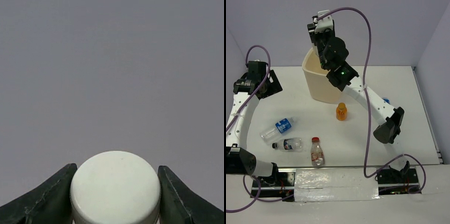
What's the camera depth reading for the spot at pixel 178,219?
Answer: About 8.3 centimetres
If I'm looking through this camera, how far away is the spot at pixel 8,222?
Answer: About 7.6 centimetres
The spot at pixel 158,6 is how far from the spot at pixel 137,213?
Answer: About 31.2 centimetres
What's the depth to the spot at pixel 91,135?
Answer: About 47.0 centimetres
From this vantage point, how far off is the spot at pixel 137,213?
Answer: About 12.9 centimetres
